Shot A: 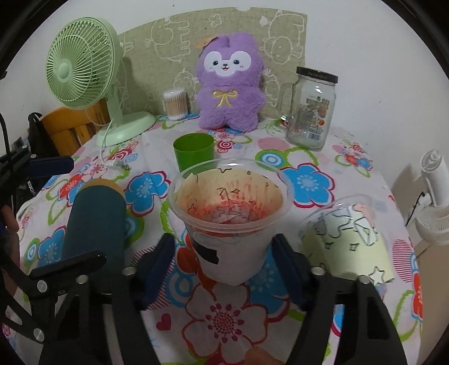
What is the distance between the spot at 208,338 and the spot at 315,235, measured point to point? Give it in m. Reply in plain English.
Taking depth into account, the spot at 208,338 and the spot at 315,235 are 0.11 meters apart.
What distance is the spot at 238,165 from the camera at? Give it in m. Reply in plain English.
The spot at 238,165 sits 0.13 meters from the camera.
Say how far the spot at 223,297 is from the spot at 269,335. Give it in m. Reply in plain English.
From the spot at 223,297 to the spot at 269,335 it is 0.05 meters.
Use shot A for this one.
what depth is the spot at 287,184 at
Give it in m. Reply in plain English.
The camera sees the spot at 287,184 at a depth of 0.11 meters.
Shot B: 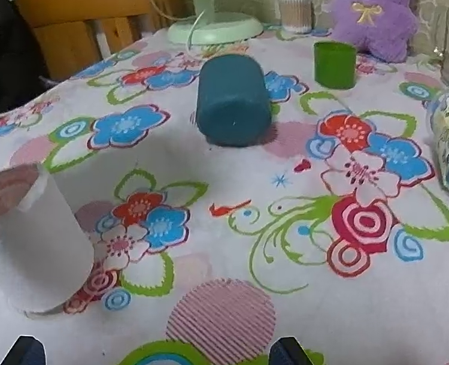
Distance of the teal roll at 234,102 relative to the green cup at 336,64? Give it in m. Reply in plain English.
The distance separating the green cup at 336,64 and the teal roll at 234,102 is roughly 0.17 meters.
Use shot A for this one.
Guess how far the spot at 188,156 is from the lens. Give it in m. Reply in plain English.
The estimated depth of the spot at 188,156 from the camera is 0.19 meters.
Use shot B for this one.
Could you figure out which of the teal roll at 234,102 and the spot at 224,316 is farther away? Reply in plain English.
For the teal roll at 234,102 versus the spot at 224,316, the deeper object is the teal roll at 234,102.
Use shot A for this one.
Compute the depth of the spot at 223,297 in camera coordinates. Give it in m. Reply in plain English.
The spot at 223,297 has a depth from the camera of 0.12 meters.
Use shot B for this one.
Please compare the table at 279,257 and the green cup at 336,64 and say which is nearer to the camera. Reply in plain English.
Out of the table at 279,257 and the green cup at 336,64, closest to the camera is the table.
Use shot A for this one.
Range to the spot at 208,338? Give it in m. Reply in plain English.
The distance from the camera to the spot at 208,338 is 0.09 meters.
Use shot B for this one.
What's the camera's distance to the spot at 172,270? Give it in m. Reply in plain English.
Relative to the camera, the spot at 172,270 sits at a depth of 0.22 meters.
